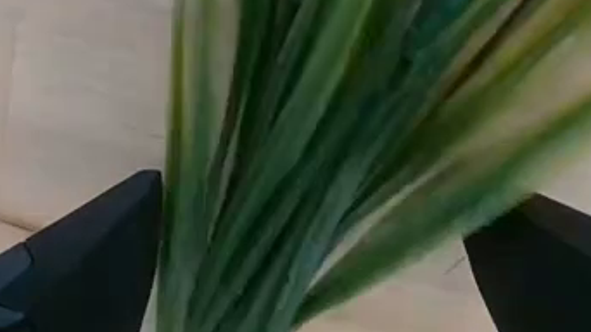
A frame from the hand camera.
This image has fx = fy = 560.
I'd like the distance from the camera to the spot at column 432, row 166. [cm]
approx. 10.0 centimeters

Guess how far the spot at column 253, row 0 is from the lens. [cm]
approx. 8.9 centimeters

How far from the camera would you say the spot at column 146, row 241 is (cm)?
approx. 9.4 centimeters

Can you measure the spot at column 225, row 211 to the spot at column 526, row 89 (cm)?
approx. 5.6 centimeters

How much extra distance from the camera does the spot at column 225, row 211 have compared with the spot at column 80, row 317 (cm)?
approx. 3.0 centimeters

How far from the spot at column 146, row 241 is the spot at column 80, row 317 (cm)?
approx. 2.4 centimeters

Estimate depth: the spot at column 173, row 56. [cm]
approx. 9.8 centimeters

What depth does the camera see the spot at column 526, row 89 at (cm)?
approx. 9.5 centimeters

